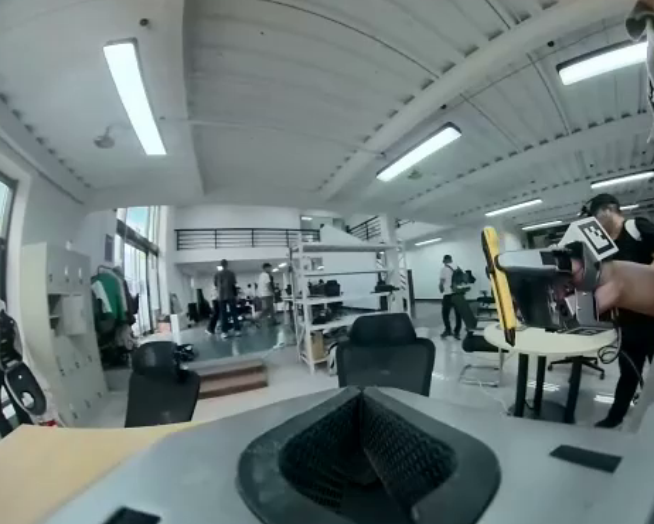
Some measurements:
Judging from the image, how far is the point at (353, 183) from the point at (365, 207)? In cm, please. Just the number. 75.8
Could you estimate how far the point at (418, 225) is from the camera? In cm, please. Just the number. 487.3
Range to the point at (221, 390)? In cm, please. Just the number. 213.5
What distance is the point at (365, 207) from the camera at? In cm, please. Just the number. 389.3
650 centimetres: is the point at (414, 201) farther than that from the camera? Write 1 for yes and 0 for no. 0
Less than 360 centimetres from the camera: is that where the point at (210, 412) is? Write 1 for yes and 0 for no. 1
